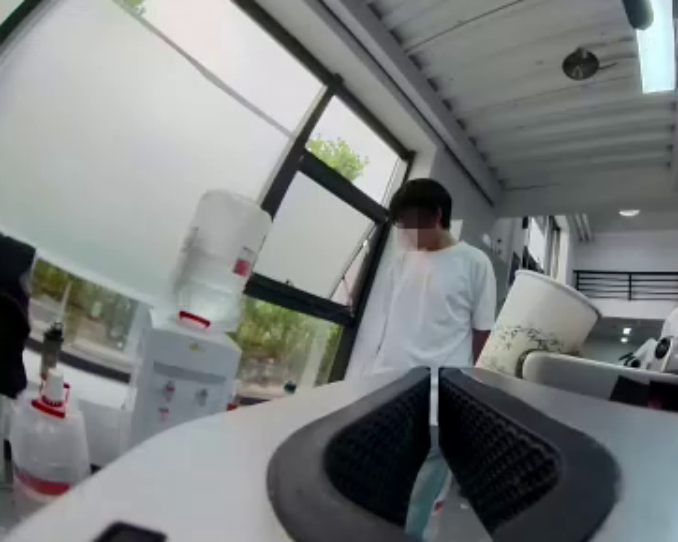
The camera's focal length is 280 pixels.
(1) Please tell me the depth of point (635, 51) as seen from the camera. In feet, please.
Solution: The scene depth at point (635, 51) is 2.4 feet.
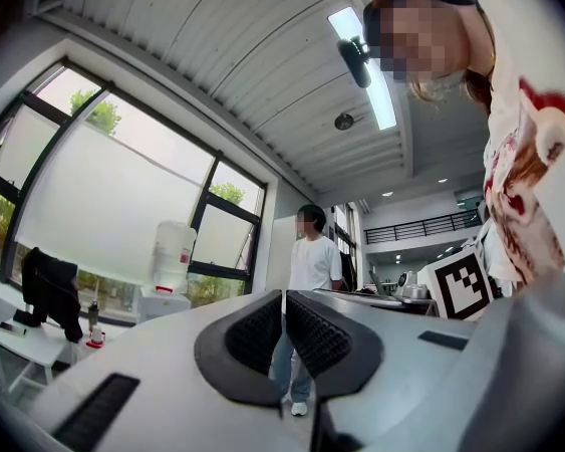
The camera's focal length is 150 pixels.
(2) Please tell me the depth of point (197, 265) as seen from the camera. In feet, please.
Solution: The scene depth at point (197, 265) is 4.8 feet.
